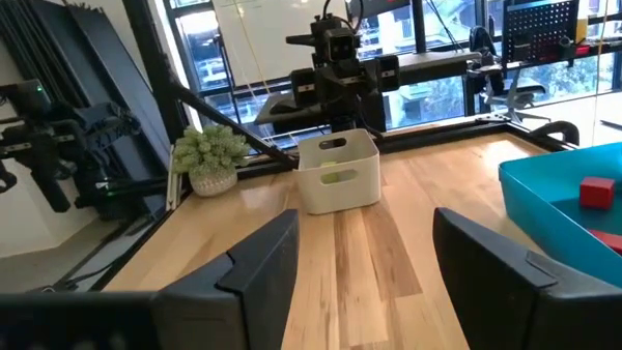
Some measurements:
Input: is the red block at <597, 187> more right than the gripper fingers
Write 1 for yes and 0 for no.
Output: 1
Input: How far in front of the tool tip does the red block at <597, 187> sit along the approach axis, ignoring sideways offset? I need it in mm. Just the number.
Output: 279
